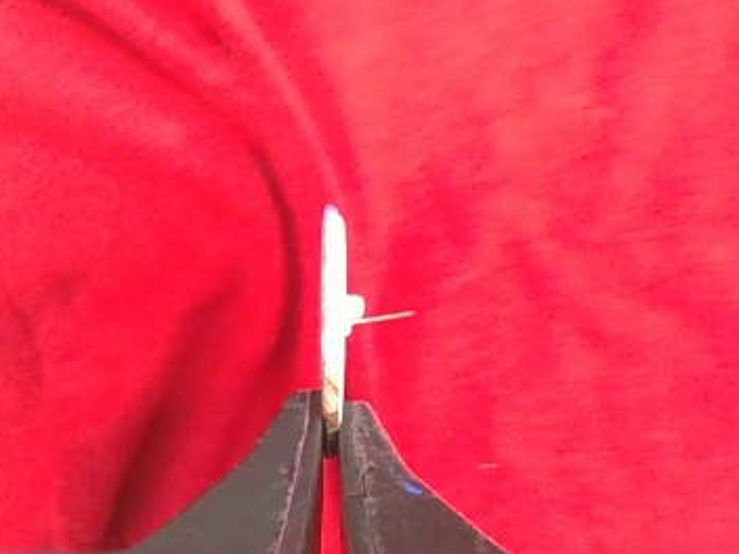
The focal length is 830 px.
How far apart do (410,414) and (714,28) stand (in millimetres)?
120

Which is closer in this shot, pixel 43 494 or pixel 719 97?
pixel 43 494

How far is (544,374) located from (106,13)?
5.17 inches

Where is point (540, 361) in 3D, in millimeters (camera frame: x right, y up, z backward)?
(42, -21, -203)

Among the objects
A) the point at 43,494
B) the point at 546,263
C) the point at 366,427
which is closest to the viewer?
the point at 366,427

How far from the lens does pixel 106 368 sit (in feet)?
0.60

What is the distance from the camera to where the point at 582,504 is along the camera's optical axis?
20.7 cm

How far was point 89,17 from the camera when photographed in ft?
0.59

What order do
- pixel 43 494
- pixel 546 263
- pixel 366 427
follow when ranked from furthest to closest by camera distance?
1. pixel 546 263
2. pixel 43 494
3. pixel 366 427

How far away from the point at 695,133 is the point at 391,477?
0.14m

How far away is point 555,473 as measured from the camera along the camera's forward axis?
0.20 meters

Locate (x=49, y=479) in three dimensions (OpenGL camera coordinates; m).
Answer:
(-0.072, -0.046, -0.180)

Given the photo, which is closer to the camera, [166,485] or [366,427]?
[366,427]

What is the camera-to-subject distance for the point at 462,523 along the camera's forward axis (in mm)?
89

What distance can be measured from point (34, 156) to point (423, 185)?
8.7cm

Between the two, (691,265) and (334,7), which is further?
(691,265)

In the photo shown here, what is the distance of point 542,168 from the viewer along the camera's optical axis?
0.20 meters

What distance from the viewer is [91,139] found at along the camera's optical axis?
7.07 inches

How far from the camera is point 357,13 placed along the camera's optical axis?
0.623 feet

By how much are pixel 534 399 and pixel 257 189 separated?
8.4 centimetres

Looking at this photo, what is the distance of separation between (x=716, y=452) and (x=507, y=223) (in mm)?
83

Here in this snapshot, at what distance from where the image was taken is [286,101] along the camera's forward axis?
188mm

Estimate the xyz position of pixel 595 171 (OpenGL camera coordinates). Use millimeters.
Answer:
(54, 25, -203)
